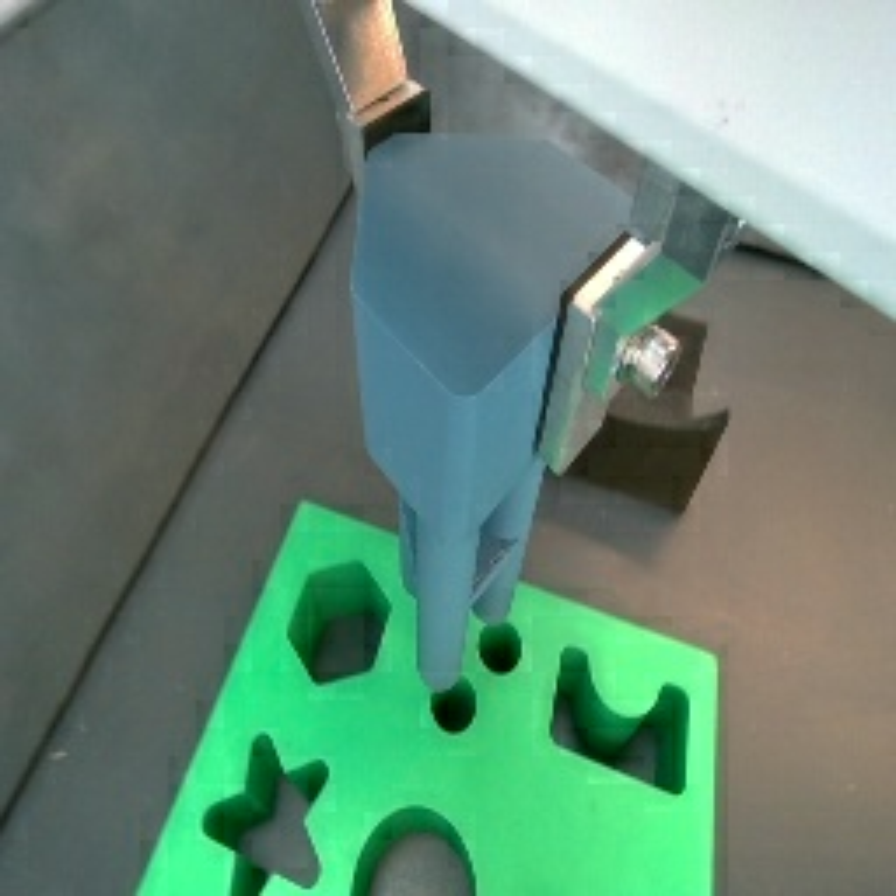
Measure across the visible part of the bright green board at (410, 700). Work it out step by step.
Actual span ≈ 24.0 cm
Edges: (218, 700), (715, 700)
Span in the image = 715 − 218 = 497 px
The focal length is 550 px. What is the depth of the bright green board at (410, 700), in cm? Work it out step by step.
Depth = focal length × actual span / span in the image = 550 × 24.0 / 497 = 26.6 cm
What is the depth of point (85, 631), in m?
0.323
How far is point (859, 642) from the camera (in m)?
0.324
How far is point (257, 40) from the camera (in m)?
0.471
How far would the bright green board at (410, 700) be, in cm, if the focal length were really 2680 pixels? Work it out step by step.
Depth = focal length × actual span / span in the image = 2680 × 24.0 / 497 = 129.4 cm
